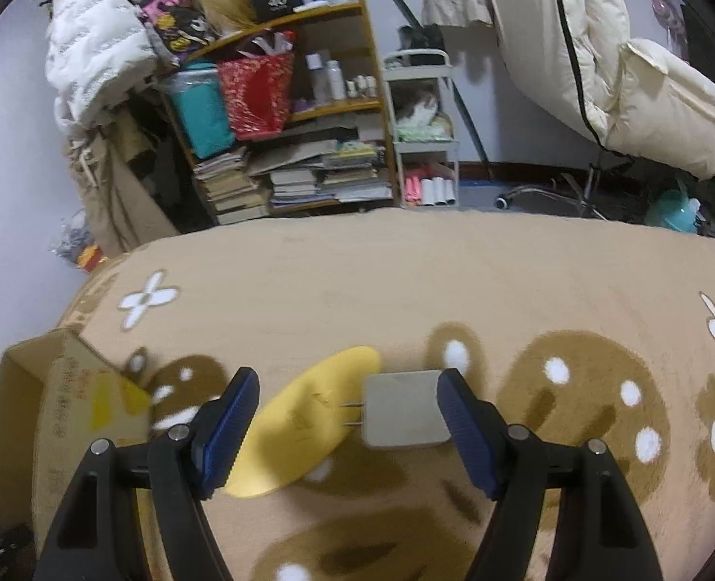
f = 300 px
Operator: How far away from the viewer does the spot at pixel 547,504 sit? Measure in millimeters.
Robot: about 118 mm
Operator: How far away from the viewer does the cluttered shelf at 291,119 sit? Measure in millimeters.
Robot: about 766 mm
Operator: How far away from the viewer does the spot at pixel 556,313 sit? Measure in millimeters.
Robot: about 206 mm
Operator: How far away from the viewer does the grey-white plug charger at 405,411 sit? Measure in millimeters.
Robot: about 160 mm
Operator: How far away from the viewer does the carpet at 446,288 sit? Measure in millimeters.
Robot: about 244 mm
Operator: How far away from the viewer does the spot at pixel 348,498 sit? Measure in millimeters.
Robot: about 149 mm
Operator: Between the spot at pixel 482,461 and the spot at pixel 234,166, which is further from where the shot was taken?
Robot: the spot at pixel 234,166
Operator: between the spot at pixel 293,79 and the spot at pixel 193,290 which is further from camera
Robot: the spot at pixel 293,79
